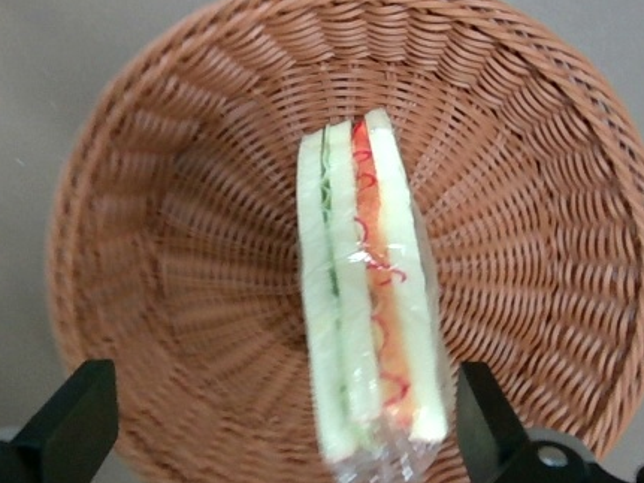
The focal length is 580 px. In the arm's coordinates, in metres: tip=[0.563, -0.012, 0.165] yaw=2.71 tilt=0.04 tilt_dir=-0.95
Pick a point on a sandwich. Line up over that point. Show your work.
Sandwich: at (368, 305)
Going straight down, the gripper lands at: (308, 290)
Offset right in the image ≈ 0.023 m
Offset up in the image ≈ -0.003 m
Image right, in the arm's axes = (cos(yaw), sin(yaw)) = (cos(2.71), sin(2.71)) = (-0.908, 0.418)
Image up, in the arm's axes = (-sin(yaw), cos(yaw)) = (-0.418, -0.908)
Move = offset right * image right + offset up * image up = 0.023 * (-0.908, 0.418) + (-0.003) * (-0.418, -0.908) = (-0.020, 0.012) m
Target = tip + move = (0.563, -0.012) + (-0.020, 0.012) = (0.543, 0.000) m
Length of the move = sqrt((-0.020)^2 + 0.012^2) = 0.023 m
Lined up already (within 0.02 m)? 0.023 >= 0.02, so no
